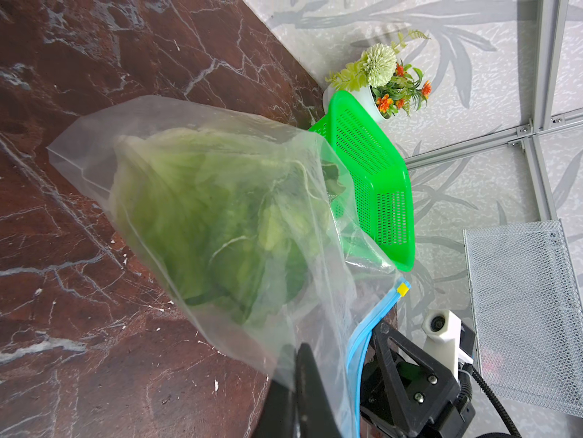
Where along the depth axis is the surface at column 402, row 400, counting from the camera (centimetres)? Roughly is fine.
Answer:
20
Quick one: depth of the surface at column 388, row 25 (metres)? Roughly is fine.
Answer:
0.45
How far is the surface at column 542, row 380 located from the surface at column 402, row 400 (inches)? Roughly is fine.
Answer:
23
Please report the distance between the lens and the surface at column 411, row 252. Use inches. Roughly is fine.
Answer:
23
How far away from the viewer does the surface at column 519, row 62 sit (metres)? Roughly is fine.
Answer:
0.50
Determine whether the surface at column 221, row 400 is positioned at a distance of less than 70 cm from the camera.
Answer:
yes
